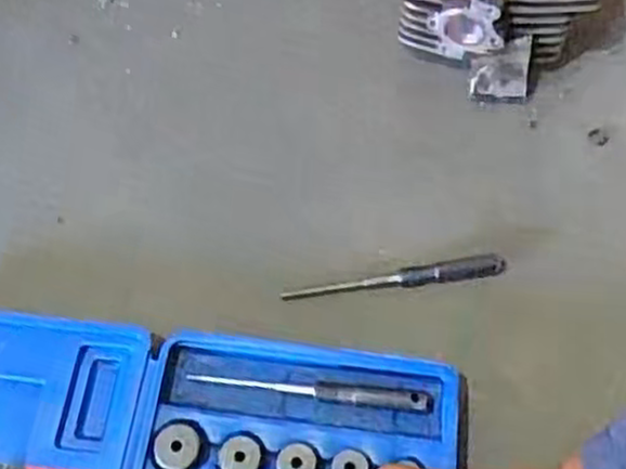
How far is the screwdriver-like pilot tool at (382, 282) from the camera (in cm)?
57.0
